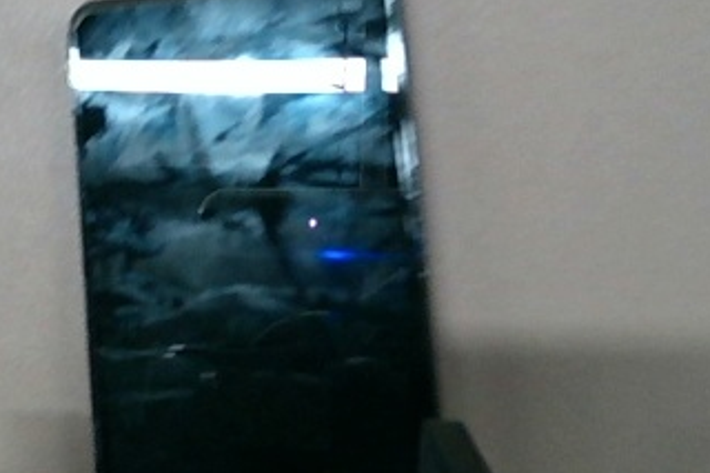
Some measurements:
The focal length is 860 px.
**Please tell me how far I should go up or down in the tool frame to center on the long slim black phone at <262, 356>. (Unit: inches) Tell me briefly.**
Target offset 0.4 in up.

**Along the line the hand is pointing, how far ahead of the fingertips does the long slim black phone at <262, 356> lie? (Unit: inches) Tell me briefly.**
0.6 in.

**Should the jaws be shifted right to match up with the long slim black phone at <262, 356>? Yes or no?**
yes

